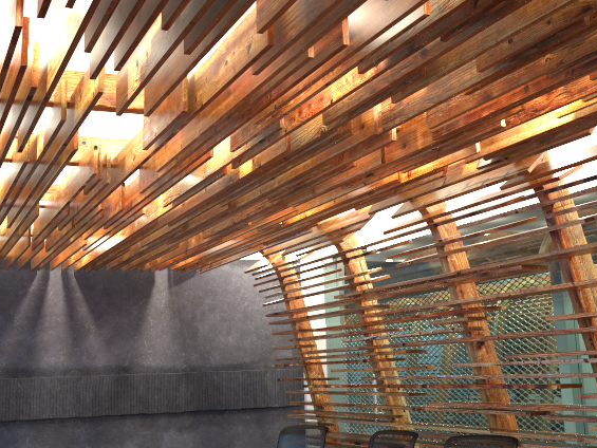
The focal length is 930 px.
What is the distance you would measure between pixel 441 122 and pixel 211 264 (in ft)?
21.7

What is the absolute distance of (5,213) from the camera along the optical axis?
6980 mm

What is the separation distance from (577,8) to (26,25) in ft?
6.92

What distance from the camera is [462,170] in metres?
6.12

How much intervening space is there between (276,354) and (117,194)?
514 centimetres

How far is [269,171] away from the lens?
5.76m

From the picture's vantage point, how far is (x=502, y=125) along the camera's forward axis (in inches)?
188

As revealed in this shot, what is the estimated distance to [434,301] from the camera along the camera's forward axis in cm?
943

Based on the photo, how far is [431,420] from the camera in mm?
9444

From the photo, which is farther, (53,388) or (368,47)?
(53,388)

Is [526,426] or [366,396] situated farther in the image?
[366,396]

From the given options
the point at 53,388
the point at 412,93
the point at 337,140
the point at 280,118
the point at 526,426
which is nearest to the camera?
the point at 412,93

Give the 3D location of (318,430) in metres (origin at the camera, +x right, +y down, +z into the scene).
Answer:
(0.18, 1.85, 8.54)

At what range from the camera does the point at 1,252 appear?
9.52m

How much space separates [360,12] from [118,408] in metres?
8.22

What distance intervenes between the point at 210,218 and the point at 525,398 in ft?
10.2

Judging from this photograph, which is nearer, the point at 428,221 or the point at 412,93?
the point at 412,93

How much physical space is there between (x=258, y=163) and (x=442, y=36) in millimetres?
2250

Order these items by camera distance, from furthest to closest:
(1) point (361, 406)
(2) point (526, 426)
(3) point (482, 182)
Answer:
(1) point (361, 406), (2) point (526, 426), (3) point (482, 182)

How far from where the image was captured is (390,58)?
3724 mm

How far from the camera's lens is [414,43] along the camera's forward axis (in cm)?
354

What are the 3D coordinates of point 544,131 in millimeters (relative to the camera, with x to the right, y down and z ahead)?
(1335, -501, 4967)

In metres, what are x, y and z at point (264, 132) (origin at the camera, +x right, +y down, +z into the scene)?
(-0.18, -0.48, 4.88)
